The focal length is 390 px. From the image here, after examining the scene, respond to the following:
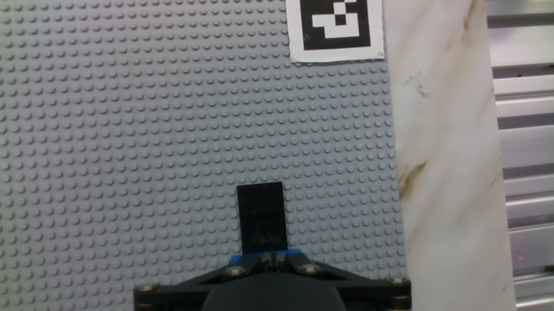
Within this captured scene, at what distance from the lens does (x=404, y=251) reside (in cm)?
29.2

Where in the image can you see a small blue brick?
[293,253]

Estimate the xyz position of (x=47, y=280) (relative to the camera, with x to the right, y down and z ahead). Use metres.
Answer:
(-0.153, 0.085, 0.258)

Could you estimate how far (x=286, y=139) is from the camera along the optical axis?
0.281 m

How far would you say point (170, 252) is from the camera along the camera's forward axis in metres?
0.269

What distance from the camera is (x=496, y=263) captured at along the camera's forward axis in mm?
303

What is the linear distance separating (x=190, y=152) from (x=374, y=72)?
0.479ft

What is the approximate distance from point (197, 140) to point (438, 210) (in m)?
0.186

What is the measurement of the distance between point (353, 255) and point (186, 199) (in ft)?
0.416

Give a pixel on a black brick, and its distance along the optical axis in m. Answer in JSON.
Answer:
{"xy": [262, 218], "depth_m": 0.274}

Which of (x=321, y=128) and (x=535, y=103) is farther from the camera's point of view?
(x=535, y=103)

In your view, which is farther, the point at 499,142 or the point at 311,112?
the point at 499,142

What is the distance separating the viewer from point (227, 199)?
275mm

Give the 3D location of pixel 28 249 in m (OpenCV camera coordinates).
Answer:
(-0.164, 0.063, 0.255)

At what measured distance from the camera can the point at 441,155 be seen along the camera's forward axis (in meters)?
0.298

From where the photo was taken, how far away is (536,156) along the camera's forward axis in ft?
1.024

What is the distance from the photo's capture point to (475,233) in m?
0.301

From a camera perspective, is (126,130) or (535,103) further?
(535,103)

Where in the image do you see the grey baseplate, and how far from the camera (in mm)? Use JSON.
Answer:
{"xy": [130, 130], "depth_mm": 265}

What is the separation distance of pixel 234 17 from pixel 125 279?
0.195 metres
